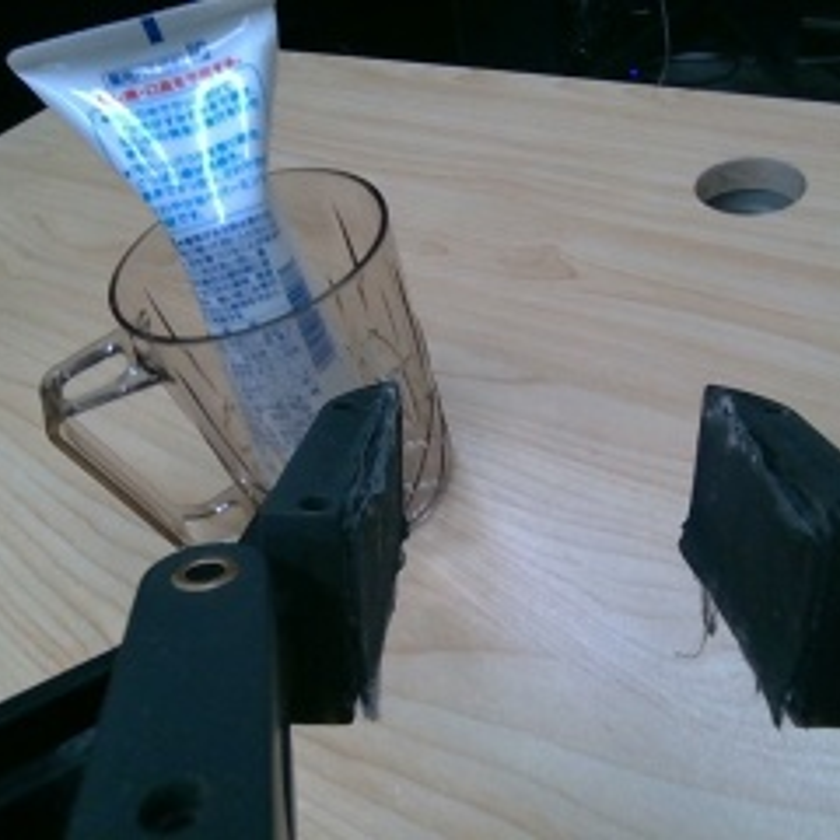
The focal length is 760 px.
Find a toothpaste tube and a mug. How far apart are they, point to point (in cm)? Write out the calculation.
Toothpaste tube: pixel (159, 78), depth ≈ 18.1 cm
Mug: pixel (236, 379), depth ≈ 18.9 cm
Difference across the image ≈ 7.3 cm
Depth difference = 18.9 - 18.1 = 0.8 cm
Total distance = √(difference across the image² + depth difference²) = √(7.3² + 0.8²) = 7.3 cm
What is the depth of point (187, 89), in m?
0.182
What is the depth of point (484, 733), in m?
0.205
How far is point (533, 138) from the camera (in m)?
0.423
